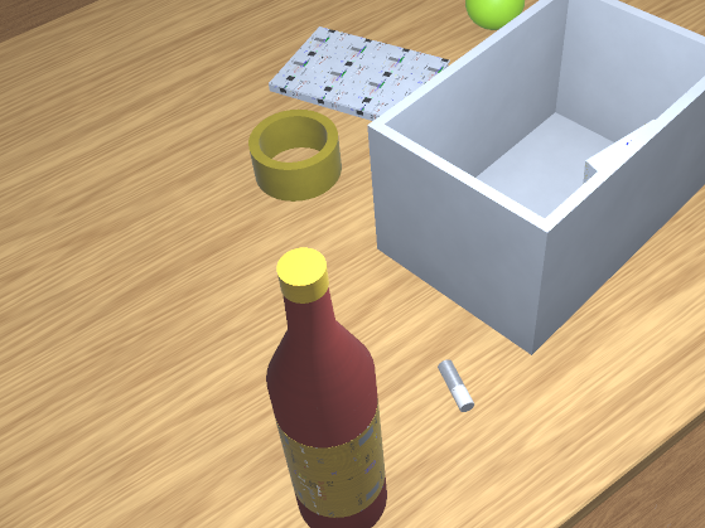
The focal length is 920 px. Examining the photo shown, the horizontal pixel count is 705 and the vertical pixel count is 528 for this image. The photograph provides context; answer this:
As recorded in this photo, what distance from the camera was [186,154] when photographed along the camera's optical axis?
1.073 metres

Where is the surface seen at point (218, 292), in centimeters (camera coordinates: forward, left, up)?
(93.2, 13.6, -3.0)

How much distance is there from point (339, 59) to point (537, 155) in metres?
0.290

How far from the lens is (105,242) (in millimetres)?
990

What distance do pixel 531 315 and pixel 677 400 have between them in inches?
5.85

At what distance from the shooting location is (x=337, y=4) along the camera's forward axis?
1250mm

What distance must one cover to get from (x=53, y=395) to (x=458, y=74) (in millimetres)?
490

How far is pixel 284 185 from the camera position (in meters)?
0.992

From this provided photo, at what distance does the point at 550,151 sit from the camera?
3.367ft

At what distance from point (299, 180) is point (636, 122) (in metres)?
0.369

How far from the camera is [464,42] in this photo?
1174 millimetres

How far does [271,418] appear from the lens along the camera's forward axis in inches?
32.73

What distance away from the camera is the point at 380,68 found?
1.132 meters

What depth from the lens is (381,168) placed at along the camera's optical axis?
853 millimetres

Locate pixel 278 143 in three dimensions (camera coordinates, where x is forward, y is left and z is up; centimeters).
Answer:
(105.0, 8.6, 13.9)

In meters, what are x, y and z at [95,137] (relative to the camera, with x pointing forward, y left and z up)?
(1.104, 0.312, 0.153)
